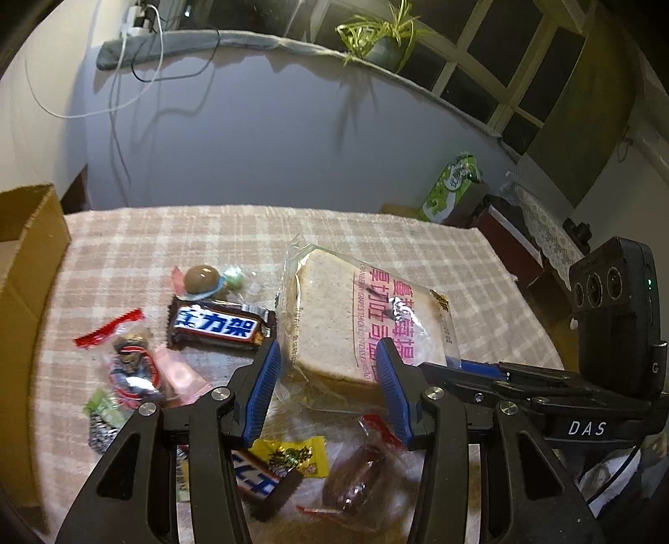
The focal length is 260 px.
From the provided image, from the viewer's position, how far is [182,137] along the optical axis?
483 mm

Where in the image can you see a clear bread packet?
(335, 318)

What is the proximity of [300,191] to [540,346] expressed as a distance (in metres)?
0.710

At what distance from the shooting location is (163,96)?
380 mm

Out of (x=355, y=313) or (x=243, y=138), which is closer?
(x=355, y=313)

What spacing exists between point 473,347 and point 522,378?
11.0cm

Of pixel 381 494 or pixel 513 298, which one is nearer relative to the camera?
pixel 381 494

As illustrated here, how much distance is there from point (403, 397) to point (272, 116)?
0.647 m

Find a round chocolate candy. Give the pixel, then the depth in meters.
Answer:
(200, 278), 0.164 meters

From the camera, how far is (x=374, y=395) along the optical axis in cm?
11.8

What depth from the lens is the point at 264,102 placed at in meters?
0.492

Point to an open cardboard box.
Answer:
(24, 260)

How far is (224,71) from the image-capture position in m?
0.397

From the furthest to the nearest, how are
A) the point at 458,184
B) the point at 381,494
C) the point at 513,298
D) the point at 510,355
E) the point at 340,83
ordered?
the point at 458,184, the point at 340,83, the point at 513,298, the point at 510,355, the point at 381,494

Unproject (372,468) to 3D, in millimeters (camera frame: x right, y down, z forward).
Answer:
(25, 110, 117)

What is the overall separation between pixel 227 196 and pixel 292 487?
70.9 centimetres

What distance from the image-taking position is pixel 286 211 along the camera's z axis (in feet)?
0.916

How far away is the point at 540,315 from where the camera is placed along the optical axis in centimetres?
86.7

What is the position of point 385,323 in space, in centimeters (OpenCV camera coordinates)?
(3.2, 2.6, 14.1)

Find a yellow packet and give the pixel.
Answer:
(292, 453)

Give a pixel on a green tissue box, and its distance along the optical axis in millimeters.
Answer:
[454,184], 783 millimeters

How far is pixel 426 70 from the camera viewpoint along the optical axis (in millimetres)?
1142
